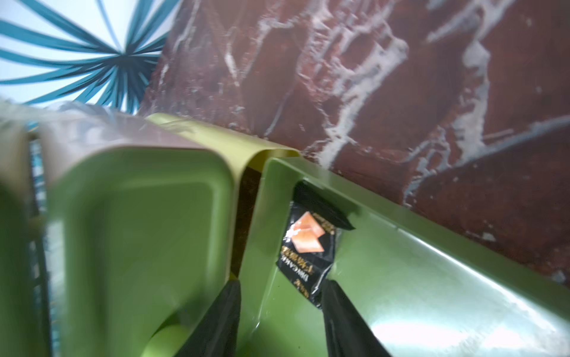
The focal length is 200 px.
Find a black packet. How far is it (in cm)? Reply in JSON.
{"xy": [317, 222], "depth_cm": 14.2}
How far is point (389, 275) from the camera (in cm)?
13.2
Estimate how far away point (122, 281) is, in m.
0.082
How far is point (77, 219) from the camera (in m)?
0.066
